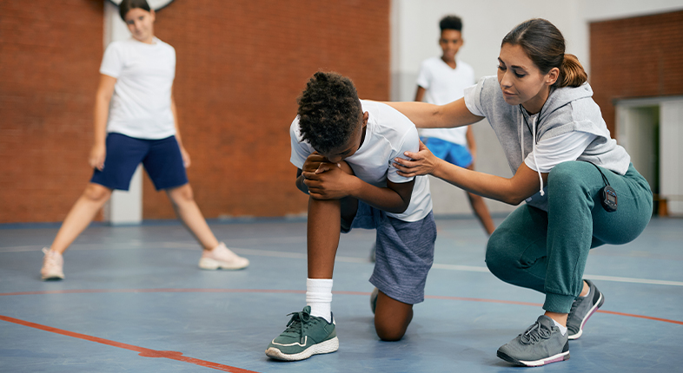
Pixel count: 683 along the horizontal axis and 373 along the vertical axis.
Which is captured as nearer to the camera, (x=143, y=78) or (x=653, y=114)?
(x=143, y=78)

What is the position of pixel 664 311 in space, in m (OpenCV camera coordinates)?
(1.24, 0.48, 2.50)

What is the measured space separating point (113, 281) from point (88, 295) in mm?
427

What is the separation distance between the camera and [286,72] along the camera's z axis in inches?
348

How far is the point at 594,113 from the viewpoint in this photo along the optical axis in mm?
1892

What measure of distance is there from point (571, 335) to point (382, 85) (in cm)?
817

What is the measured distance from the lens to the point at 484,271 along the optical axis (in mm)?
3768

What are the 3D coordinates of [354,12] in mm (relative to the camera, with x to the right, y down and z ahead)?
(185, -2554, 9570)

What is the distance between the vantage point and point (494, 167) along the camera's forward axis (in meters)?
11.5

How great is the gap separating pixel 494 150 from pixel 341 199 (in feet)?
32.4

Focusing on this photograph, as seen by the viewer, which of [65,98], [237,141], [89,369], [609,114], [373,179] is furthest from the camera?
[609,114]

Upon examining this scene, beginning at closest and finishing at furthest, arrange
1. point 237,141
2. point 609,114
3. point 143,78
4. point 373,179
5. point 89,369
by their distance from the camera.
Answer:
point 89,369
point 373,179
point 143,78
point 237,141
point 609,114

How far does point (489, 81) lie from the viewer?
209 centimetres

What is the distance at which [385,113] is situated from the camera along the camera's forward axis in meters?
1.98

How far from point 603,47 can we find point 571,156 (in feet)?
37.4

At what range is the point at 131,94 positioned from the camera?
362 cm

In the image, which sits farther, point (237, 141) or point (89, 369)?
point (237, 141)

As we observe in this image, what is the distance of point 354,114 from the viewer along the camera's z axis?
5.67ft

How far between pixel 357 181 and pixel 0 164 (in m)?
6.03

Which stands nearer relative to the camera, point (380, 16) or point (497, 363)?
point (497, 363)

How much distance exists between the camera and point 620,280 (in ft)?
11.0

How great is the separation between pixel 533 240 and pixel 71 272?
103 inches

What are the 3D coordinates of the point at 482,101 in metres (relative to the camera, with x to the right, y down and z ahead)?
(0.45, -0.28, 2.10)
